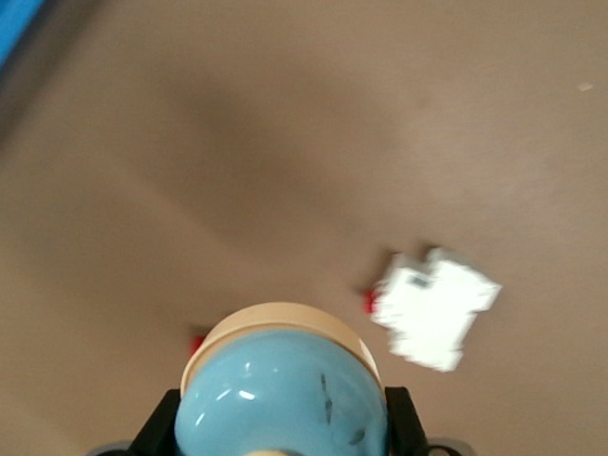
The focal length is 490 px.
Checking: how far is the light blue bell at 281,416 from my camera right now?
11.5 cm
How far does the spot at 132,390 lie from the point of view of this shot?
41.9 cm
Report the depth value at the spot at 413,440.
12.0 cm
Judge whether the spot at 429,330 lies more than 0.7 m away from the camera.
no
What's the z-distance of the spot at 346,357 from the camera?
12.8 cm
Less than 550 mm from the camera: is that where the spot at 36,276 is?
yes
